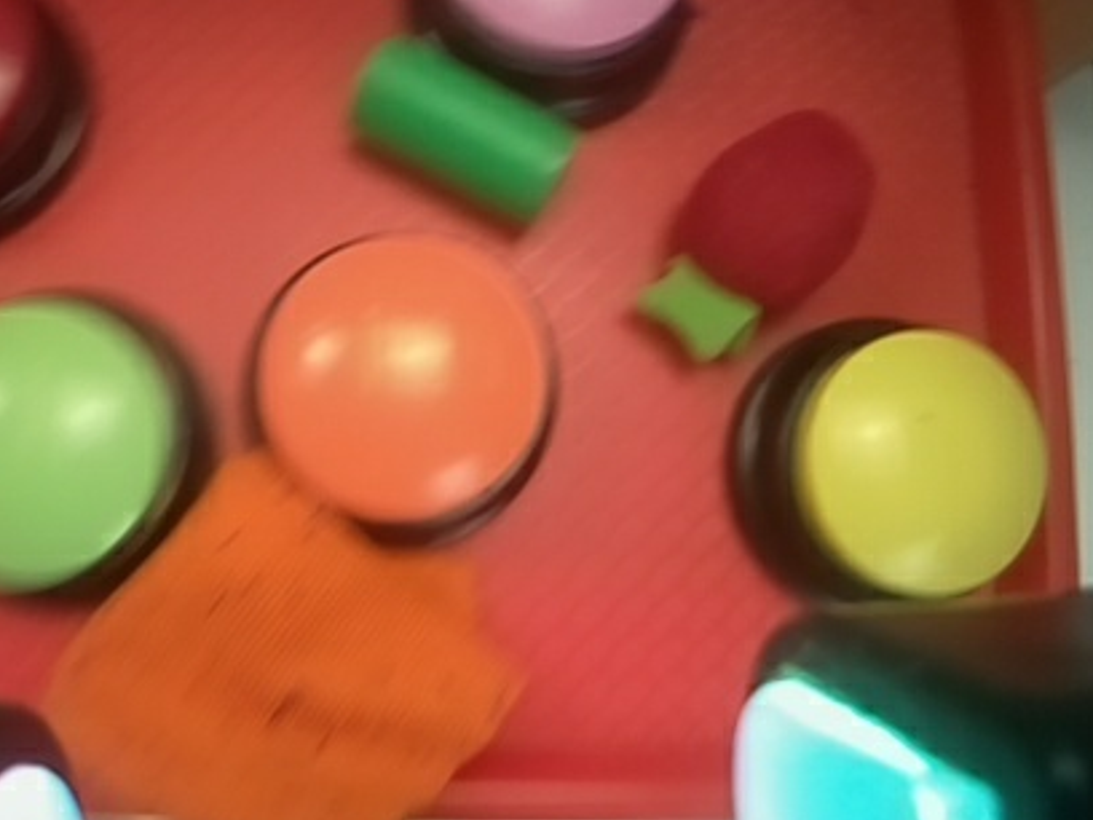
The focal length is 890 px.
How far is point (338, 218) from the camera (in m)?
0.265
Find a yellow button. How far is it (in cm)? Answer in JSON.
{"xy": [922, 472], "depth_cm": 23.1}
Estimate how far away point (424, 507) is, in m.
0.232
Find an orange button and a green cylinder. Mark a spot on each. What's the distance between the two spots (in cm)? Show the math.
Orange button: at (403, 352), depth: about 23.3 cm
Green cylinder: at (427, 111), depth: about 24.4 cm
Difference across the image: about 6.9 cm
Depth difference = 24.4 - 23.3 = 1.1 cm
Straight-line distance = sqrt(difference across the image^2 + depth difference^2) = sqrt(6.9^2 + 1.1^2) = 7.0 cm
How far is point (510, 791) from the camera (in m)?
0.242
